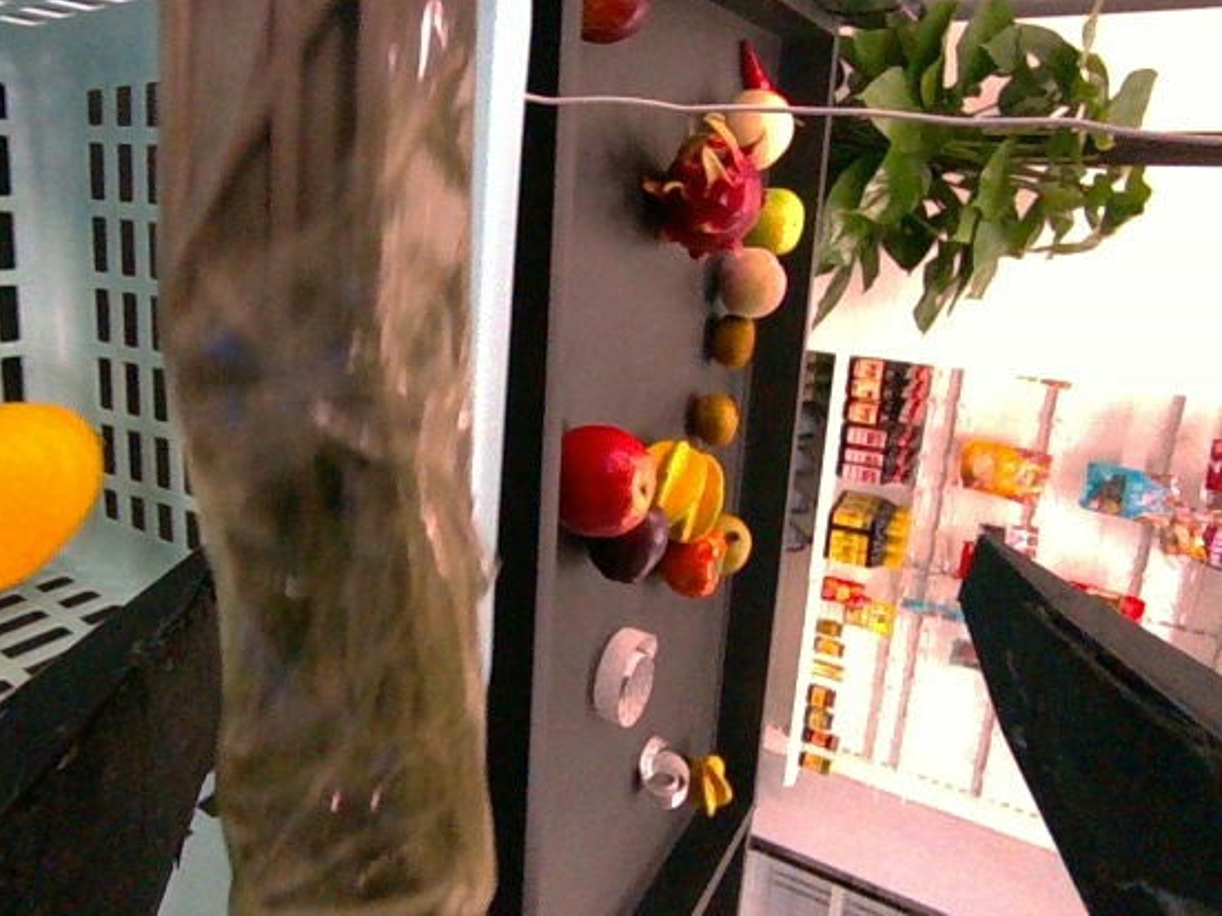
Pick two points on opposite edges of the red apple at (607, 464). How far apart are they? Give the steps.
True size ≈ 9.6 cm
Opposite edges: (607, 426), (607, 535)
Apparent size = 535 - 426 = 109 px
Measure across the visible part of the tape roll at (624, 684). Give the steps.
True size ≈ 10.4 cm
Opposite edges: (610, 722), (640, 632)
Apparent size = √((640 - 610)² + (722 - 632)²) = 95 px
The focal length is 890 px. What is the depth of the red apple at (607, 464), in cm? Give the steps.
Depth = focal length × true size / apparent size = 890 × 9.6 / 109 = 78.4 cm
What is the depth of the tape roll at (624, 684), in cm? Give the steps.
Depth = focal length × true size / apparent size = 890 × 10.4 / 95 = 97.4 cm
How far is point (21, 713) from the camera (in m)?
0.072
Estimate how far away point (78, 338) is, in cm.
36.2
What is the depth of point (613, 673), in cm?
97.3
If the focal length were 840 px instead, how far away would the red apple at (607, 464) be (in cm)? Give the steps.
Depth = focal length × true size / apparent size = 840 × 9.6 / 109 = 74.0 cm
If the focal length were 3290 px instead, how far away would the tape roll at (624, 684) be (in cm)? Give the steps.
Depth = focal length × true size / apparent size = 3290 × 10.4 / 95 = 360.2 cm
